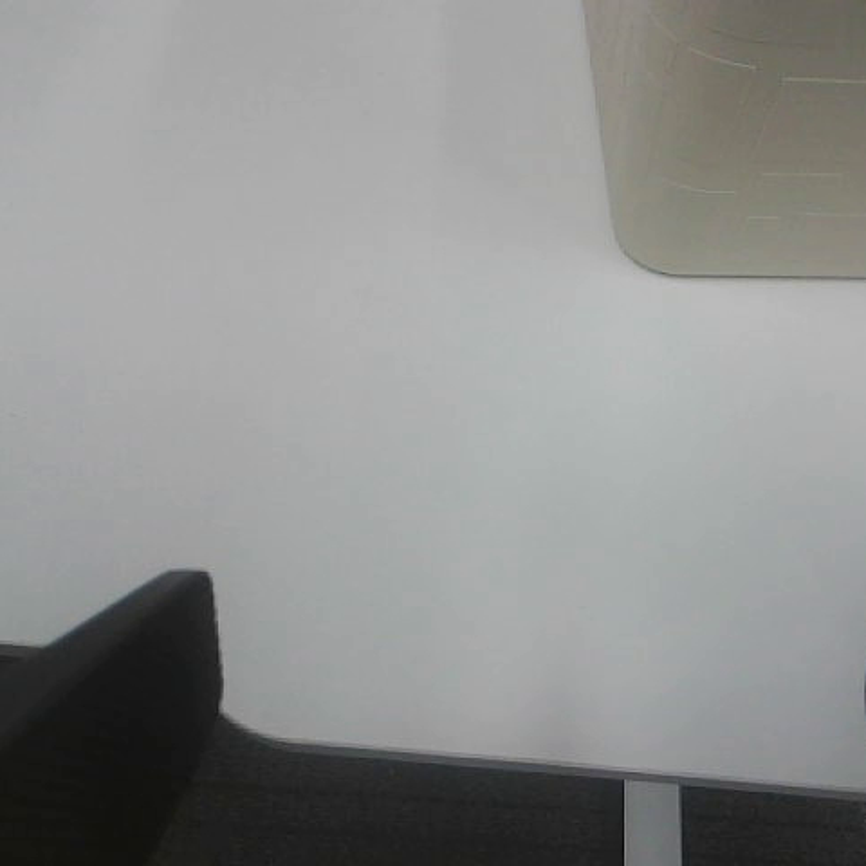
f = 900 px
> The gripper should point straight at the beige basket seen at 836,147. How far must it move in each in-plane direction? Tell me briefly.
Correction is 4.3 inches right and 1.6 inches up.
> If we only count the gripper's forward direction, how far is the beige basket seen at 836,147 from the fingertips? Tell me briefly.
9.3 inches along the approach axis.
